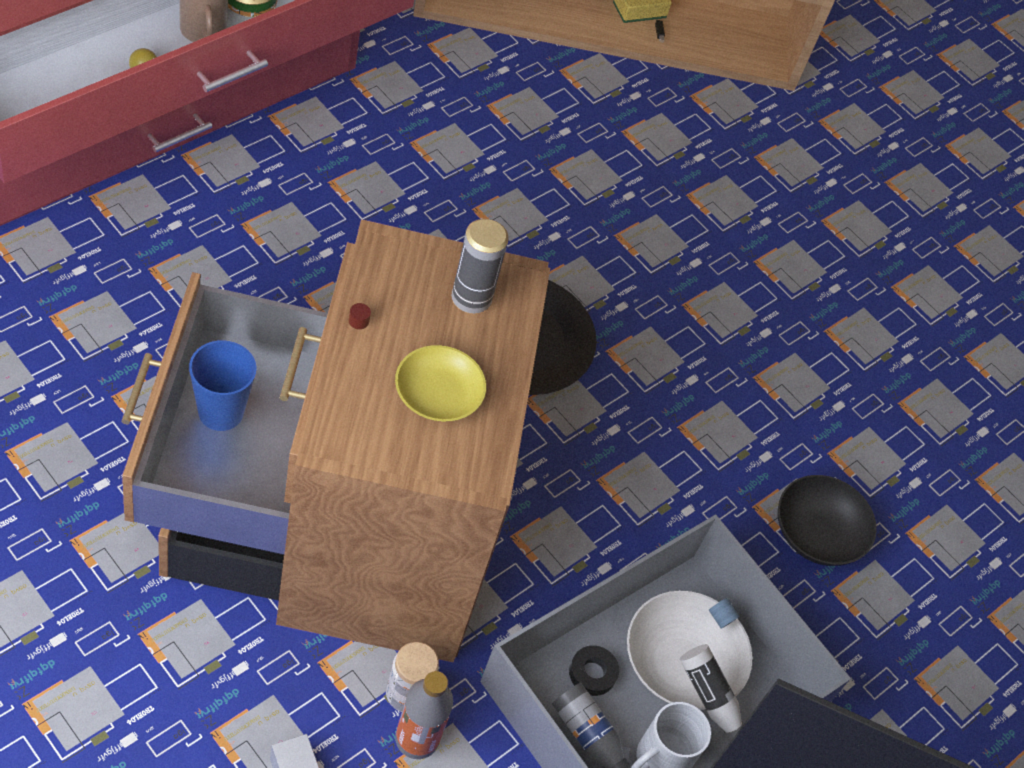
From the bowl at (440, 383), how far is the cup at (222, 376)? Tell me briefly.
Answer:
About 0.39 m.
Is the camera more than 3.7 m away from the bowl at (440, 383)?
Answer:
no
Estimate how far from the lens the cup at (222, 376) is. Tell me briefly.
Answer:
Close to 2.21 m.
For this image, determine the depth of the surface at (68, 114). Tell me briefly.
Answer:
2.21 m.
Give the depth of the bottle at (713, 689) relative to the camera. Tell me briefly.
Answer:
Maybe 2.18 m.
